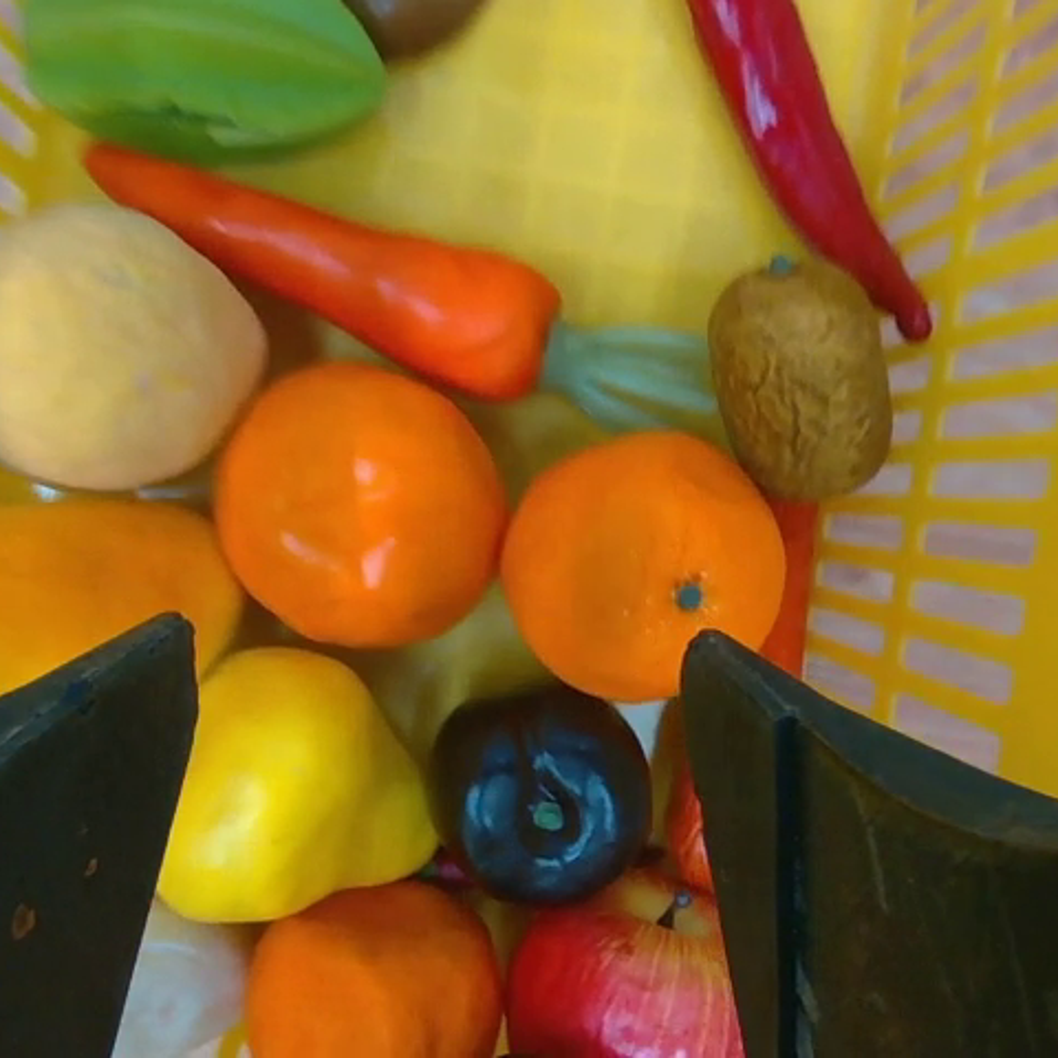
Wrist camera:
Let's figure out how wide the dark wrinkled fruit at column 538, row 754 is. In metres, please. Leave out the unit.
0.058
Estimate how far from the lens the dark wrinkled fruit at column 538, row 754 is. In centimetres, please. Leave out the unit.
24.9
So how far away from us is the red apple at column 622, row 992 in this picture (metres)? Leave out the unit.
0.235
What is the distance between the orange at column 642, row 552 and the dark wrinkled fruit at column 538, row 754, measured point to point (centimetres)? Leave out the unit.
6.1
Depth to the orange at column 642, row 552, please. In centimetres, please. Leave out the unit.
23.2
